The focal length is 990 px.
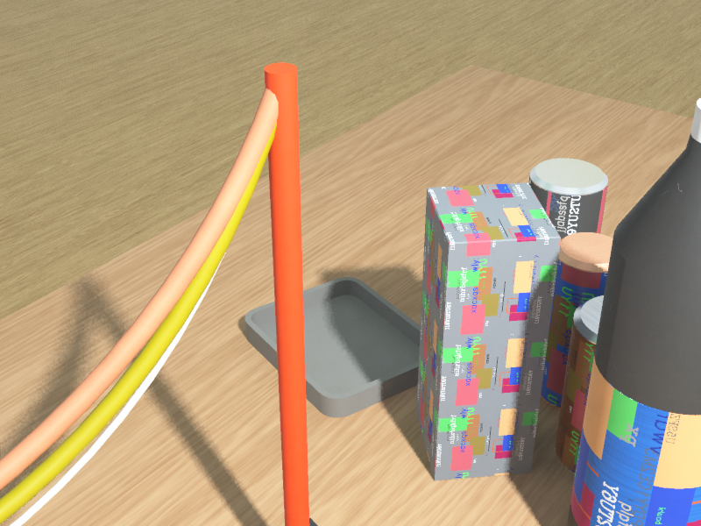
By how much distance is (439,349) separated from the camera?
651mm

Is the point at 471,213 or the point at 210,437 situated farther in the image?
the point at 210,437

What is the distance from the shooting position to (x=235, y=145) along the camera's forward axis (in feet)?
9.627

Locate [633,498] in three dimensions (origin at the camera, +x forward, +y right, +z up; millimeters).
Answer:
(563, 161, -134)

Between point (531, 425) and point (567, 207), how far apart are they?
8.71 inches

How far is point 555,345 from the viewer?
0.740 m

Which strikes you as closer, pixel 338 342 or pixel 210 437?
pixel 210 437

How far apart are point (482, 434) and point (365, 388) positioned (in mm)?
112

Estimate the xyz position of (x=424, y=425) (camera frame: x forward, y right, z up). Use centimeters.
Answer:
(72.9, 5.4, -11.9)

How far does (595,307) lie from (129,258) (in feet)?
1.574

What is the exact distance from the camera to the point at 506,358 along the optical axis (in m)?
0.650

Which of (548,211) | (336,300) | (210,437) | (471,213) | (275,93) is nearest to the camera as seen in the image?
(275,93)

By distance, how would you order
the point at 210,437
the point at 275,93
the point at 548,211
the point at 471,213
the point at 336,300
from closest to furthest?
the point at 275,93 < the point at 471,213 < the point at 210,437 < the point at 548,211 < the point at 336,300

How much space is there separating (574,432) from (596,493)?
0.105 m

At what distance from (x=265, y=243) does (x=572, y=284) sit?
1.220 feet

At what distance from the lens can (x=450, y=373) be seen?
0.652 meters

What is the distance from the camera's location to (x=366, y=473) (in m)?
0.707

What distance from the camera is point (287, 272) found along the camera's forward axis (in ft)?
1.605

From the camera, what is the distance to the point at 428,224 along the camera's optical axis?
66.3cm

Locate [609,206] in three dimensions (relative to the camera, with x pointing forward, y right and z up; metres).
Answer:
(1.054, 0.275, 0.060)

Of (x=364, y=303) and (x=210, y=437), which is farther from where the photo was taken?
(x=364, y=303)

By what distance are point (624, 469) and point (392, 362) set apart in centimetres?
28.4

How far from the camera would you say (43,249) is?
2.417 m
